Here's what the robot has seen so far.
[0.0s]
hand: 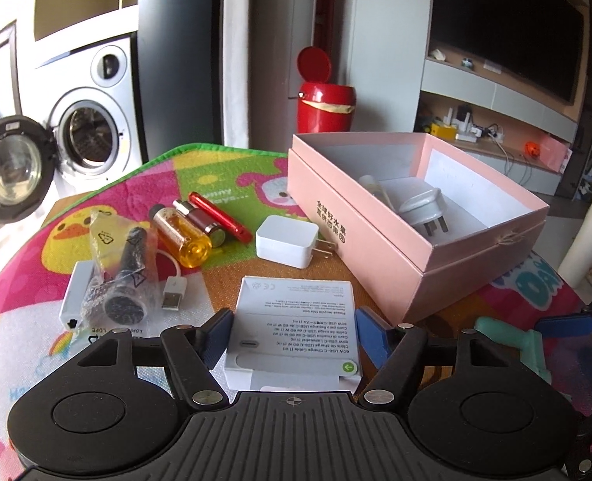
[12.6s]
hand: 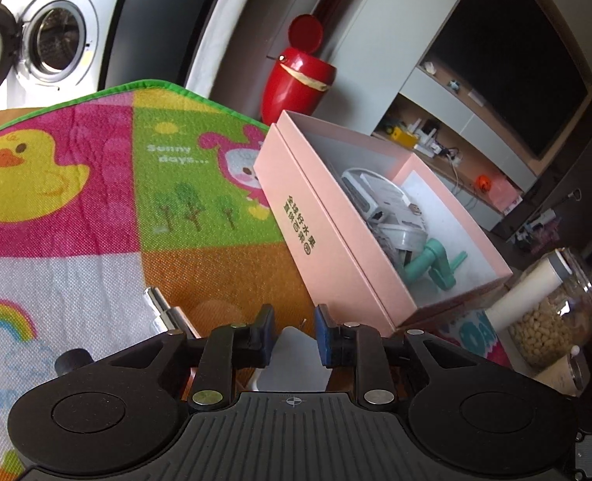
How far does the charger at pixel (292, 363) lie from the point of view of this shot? About 123 mm from the camera.
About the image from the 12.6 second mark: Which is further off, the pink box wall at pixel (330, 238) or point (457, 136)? Point (457, 136) is farther.
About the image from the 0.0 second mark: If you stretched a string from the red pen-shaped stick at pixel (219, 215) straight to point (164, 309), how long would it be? Around 95 mm, point to point.
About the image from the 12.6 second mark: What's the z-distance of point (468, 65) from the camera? 1399 mm, roughly.
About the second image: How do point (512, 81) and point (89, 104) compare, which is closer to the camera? Looks like point (89, 104).
